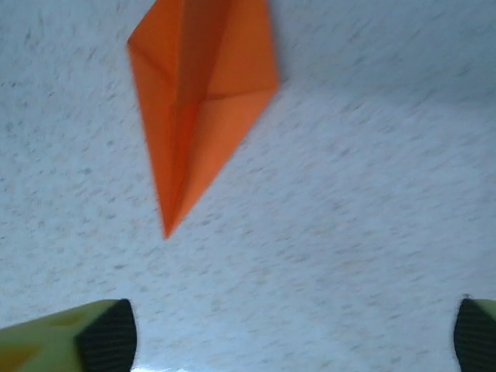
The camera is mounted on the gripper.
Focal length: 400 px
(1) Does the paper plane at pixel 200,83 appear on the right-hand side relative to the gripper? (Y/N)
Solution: N
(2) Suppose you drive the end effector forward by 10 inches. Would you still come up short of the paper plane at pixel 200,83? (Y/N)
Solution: N
